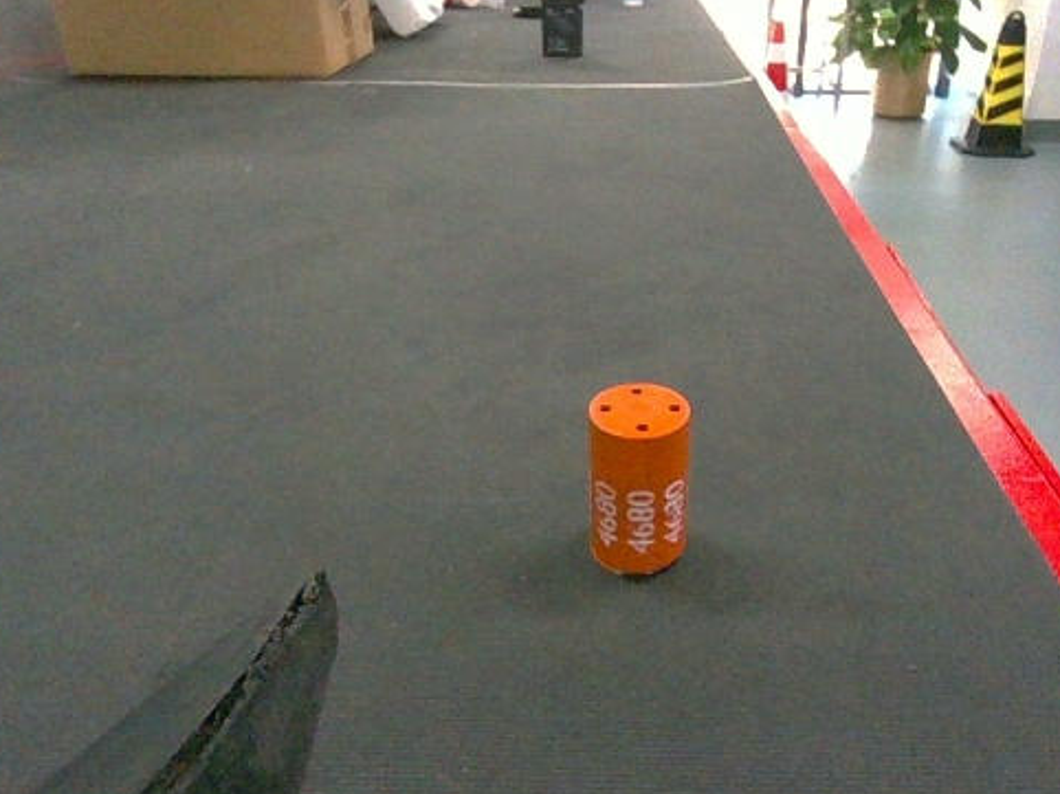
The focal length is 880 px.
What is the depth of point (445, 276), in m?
0.73
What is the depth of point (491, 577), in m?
0.40
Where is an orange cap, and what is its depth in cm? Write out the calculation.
Pixel: (643, 478)
Endpoints: (639, 383), (639, 577)
Size in pixels = 577 − 383 = 194 px
Real size ≈ 8.9 cm
Depth = focal length × real size / size in pixels = 880 × 8.9 / 194 = 40.4 cm
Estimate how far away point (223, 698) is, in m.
0.08
